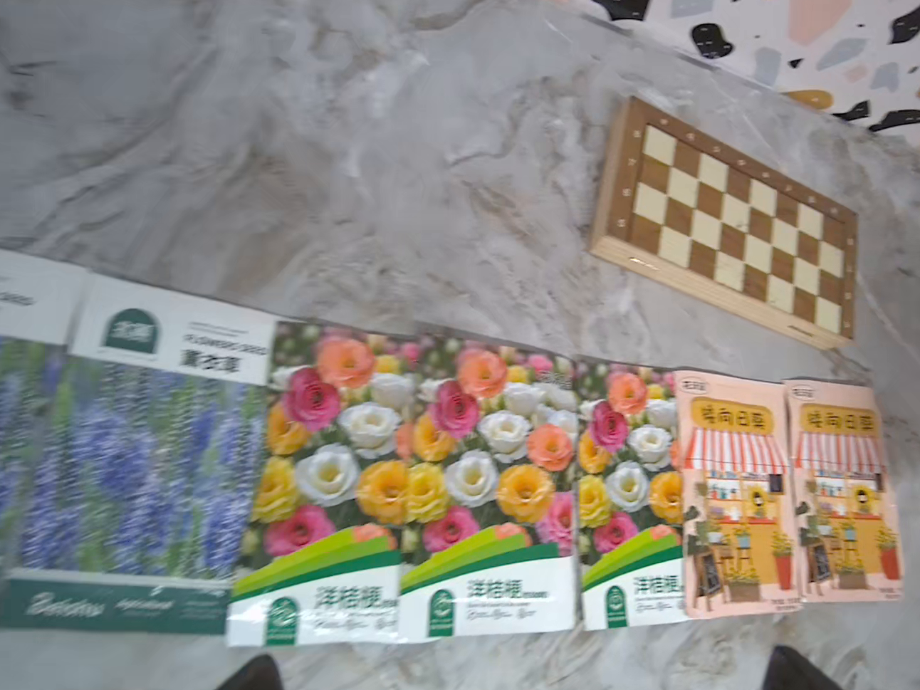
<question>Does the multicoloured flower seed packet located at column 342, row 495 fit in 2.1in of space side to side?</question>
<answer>no</answer>
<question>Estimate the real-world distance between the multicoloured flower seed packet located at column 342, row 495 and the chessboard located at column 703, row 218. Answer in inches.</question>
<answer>approx 12.9in</answer>
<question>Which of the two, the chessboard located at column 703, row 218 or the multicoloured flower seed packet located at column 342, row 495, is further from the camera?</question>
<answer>The farther one is the chessboard.</answer>
